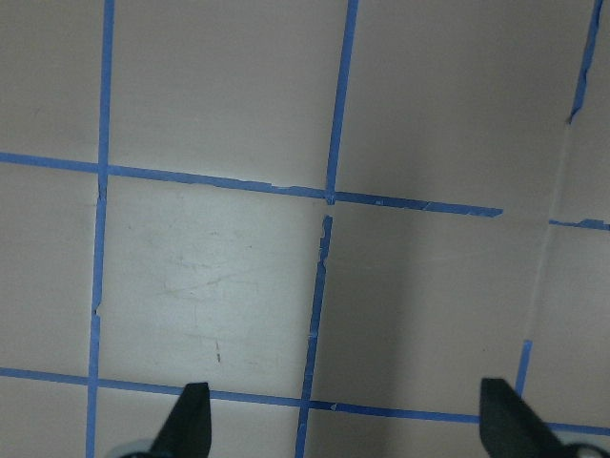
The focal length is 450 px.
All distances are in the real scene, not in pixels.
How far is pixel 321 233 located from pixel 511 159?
0.686ft

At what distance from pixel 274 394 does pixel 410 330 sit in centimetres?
16.7

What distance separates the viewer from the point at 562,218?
0.469 metres

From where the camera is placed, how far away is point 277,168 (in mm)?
457

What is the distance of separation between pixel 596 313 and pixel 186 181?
463 millimetres

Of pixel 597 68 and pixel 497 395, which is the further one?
pixel 597 68

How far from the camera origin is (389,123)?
45.1 cm

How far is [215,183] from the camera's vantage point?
18.06 inches

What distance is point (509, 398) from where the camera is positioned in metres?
0.120

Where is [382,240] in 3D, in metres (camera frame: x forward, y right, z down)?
(0.471, 0.074, 0.013)

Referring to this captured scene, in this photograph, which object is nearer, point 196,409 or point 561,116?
point 196,409

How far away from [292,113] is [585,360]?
16.58 inches

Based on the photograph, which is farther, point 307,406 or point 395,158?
point 307,406

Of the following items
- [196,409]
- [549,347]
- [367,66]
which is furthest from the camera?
[549,347]

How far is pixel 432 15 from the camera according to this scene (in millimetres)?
434

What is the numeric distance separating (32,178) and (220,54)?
0.231 meters

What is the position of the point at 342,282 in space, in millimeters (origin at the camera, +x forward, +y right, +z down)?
(478, 32, 58)

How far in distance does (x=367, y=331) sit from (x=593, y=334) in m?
0.251

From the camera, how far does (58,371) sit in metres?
0.490

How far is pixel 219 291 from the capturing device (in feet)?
1.567

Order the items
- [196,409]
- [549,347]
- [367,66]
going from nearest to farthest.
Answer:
[196,409]
[367,66]
[549,347]

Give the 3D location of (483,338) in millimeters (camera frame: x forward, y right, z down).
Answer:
(490, 188, 120)

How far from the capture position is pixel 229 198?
0.462m
